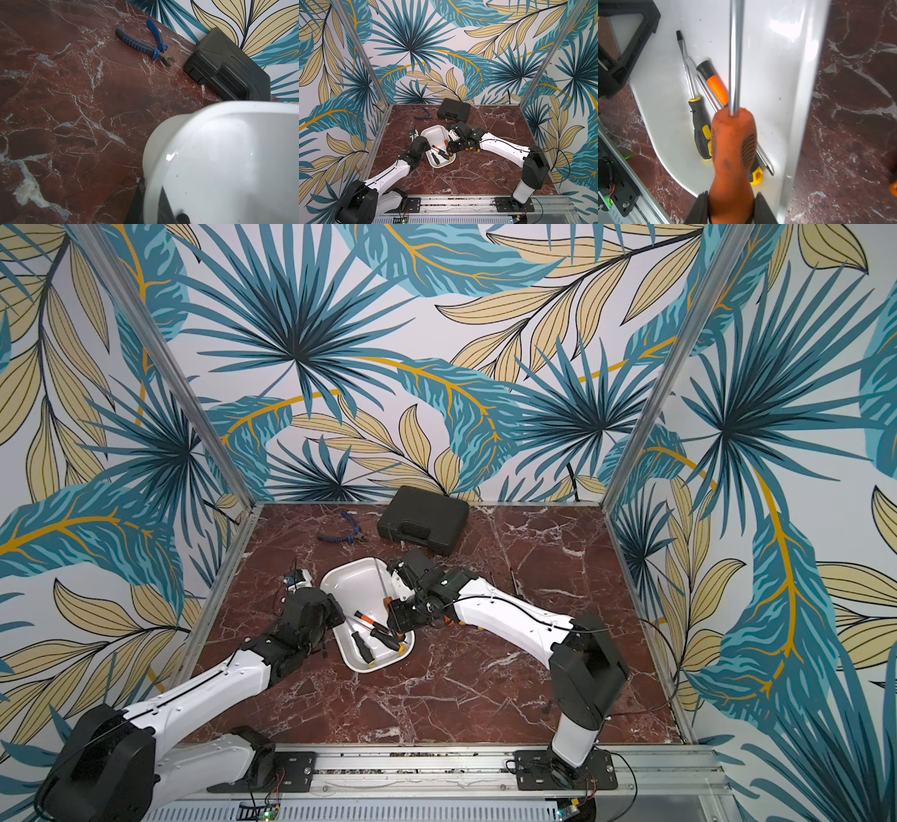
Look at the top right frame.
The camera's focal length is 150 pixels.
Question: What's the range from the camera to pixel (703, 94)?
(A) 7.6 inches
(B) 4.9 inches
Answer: A

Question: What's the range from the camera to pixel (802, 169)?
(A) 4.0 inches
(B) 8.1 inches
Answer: B

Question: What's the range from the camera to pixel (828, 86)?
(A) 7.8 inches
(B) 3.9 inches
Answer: A

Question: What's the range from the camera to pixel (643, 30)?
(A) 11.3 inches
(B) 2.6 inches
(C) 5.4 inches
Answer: C

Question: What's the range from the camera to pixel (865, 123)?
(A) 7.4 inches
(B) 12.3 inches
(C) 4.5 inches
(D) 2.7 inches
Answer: A

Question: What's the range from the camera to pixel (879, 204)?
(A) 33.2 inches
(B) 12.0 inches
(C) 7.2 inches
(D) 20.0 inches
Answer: C

